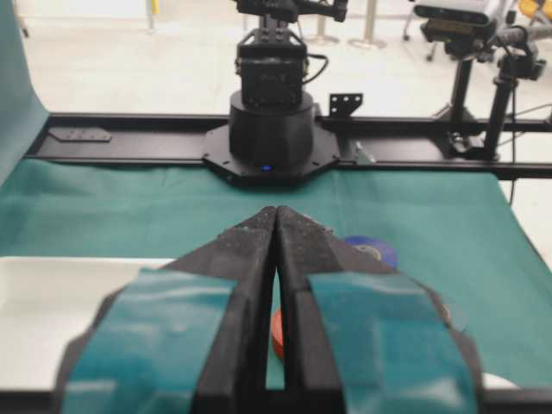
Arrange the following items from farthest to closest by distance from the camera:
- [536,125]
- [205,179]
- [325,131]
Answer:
[536,125], [325,131], [205,179]

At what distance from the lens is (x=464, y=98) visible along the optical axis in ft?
3.180

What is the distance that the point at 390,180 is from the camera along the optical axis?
80.5cm

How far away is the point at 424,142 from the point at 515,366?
0.877 meters

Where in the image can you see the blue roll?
(374,249)

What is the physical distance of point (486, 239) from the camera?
68.0 centimetres

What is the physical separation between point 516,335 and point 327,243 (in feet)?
0.113

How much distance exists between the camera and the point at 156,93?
10.020 feet

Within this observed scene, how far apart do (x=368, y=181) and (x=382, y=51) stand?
131.39 inches

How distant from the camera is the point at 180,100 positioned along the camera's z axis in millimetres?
2964

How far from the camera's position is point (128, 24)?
14.349 feet

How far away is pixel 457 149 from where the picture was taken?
0.899 meters

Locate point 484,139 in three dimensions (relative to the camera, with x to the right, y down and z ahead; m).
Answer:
(0.360, -0.106, 0.916)

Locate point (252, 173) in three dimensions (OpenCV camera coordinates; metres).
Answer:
(-0.023, -0.041, 0.773)

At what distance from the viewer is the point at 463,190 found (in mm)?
785

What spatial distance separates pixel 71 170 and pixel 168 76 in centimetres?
262.3

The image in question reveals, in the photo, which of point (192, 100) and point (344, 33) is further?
point (344, 33)

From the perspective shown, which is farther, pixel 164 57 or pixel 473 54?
pixel 164 57
